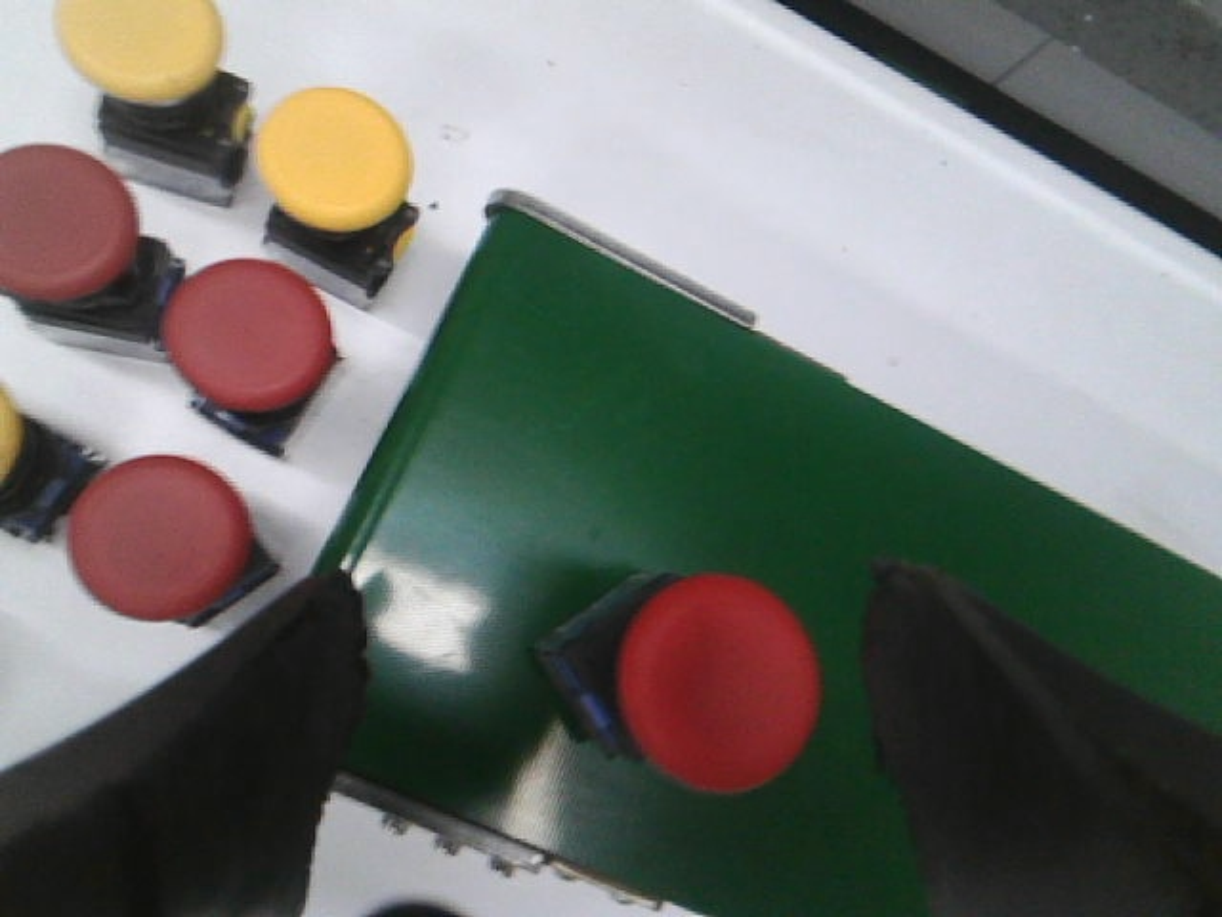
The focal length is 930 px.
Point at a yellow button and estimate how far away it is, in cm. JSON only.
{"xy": [333, 153], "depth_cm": 23.8}
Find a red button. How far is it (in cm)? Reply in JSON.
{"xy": [718, 663], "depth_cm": 18.1}
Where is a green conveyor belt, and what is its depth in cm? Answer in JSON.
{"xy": [592, 430], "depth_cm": 25.4}
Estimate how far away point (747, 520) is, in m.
0.262
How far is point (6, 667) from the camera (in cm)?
26.7
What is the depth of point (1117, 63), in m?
0.361
